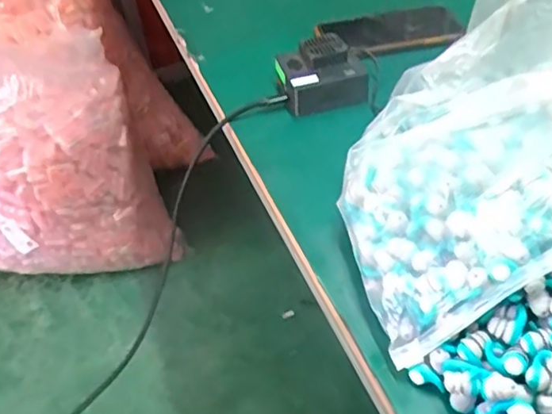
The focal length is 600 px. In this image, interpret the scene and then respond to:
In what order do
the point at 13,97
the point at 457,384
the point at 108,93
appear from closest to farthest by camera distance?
the point at 457,384 < the point at 13,97 < the point at 108,93

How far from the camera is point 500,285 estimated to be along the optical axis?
0.337m

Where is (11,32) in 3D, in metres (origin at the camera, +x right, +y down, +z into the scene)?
(-0.657, -0.435, 1.472)

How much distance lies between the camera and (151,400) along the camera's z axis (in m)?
1.162

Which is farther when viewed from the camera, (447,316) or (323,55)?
(323,55)

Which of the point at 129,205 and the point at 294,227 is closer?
the point at 294,227

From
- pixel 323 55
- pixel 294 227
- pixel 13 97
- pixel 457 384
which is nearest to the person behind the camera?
pixel 457 384

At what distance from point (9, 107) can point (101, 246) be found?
37.4 centimetres

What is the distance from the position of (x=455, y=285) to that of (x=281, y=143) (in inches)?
10.62

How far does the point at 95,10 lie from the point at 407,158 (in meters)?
1.277

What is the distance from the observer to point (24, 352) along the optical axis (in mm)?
1358

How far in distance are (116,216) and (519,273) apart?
1083 millimetres

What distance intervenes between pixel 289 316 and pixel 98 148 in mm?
534

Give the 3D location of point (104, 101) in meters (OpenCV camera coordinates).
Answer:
(-0.353, -0.216, 1.223)

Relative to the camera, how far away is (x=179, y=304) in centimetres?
140.1

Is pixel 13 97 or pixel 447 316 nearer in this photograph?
pixel 447 316

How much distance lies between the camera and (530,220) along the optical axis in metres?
0.342

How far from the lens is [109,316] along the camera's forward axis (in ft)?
4.523

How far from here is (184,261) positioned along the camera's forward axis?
1.453 meters

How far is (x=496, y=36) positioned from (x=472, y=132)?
0.070m

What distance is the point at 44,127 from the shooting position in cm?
117.4

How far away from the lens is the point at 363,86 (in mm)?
585

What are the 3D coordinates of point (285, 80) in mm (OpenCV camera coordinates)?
(9, -124, 590)
